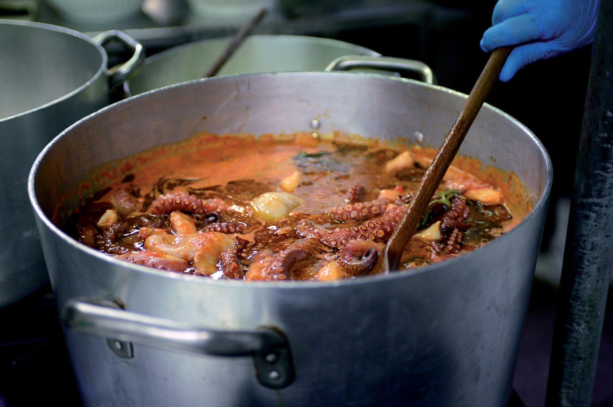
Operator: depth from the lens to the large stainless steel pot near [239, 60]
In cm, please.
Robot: Estimated at 142.5 centimetres.
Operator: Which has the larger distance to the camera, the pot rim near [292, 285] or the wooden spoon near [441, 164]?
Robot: The wooden spoon is deeper.
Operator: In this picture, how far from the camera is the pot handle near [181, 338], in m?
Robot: The camera is 0.605 metres from the pot handle near [181, 338].
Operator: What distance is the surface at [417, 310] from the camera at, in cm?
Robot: Roughly 64.6 centimetres from the viewpoint.
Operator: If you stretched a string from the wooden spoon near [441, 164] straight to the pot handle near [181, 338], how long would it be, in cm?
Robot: ~35.8 centimetres
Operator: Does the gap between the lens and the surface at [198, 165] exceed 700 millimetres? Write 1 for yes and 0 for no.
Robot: 1
